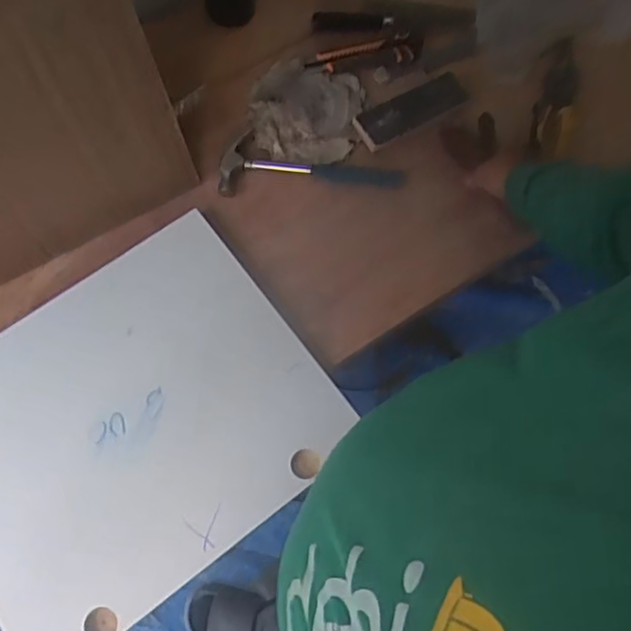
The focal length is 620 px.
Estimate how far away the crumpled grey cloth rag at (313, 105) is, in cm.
88.9
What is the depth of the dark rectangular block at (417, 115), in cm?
88.5
